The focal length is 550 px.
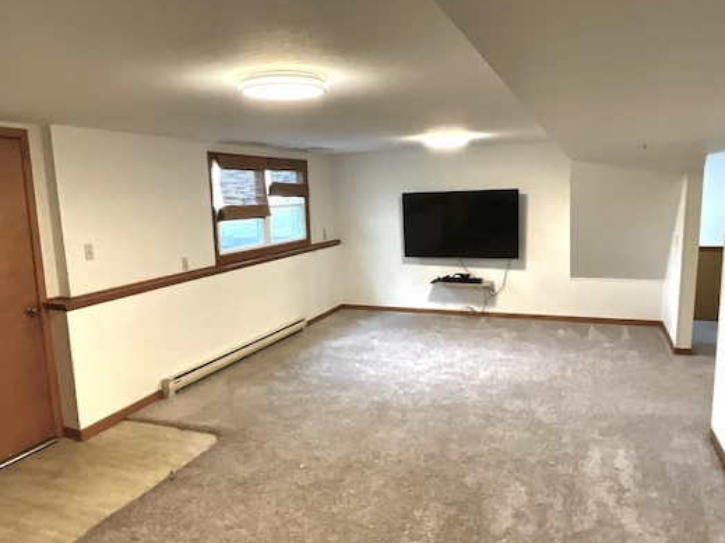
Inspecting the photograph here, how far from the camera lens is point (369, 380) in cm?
451

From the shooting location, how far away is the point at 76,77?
221 centimetres

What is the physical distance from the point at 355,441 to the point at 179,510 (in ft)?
3.66

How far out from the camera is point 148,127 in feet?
12.6

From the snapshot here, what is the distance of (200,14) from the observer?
4.96 ft

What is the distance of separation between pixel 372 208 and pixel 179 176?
2873 mm

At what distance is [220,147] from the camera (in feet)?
16.5

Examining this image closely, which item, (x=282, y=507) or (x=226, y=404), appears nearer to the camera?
(x=282, y=507)

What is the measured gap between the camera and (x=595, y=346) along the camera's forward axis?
17.1ft

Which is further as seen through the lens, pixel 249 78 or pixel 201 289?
pixel 201 289

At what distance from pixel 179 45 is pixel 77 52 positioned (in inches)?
13.9

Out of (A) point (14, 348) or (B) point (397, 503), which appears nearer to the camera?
(B) point (397, 503)

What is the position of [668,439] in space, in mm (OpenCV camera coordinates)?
(1827, 1002, 3313)

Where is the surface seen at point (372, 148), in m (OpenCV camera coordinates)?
(0.11, -1.34, 6.10)

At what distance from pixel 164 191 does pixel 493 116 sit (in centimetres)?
257

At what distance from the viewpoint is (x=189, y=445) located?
3.42 metres

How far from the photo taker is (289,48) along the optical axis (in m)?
1.88

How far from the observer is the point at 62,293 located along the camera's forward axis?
3.63 m

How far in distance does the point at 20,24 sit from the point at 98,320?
256 cm

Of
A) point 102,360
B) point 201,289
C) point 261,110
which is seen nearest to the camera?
point 261,110

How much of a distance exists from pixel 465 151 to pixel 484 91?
3.68 meters

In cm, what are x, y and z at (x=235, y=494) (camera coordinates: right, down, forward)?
(-66, 115, 283)

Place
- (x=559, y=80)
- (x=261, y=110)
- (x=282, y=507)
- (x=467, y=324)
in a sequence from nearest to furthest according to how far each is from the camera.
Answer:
(x=559, y=80)
(x=282, y=507)
(x=261, y=110)
(x=467, y=324)
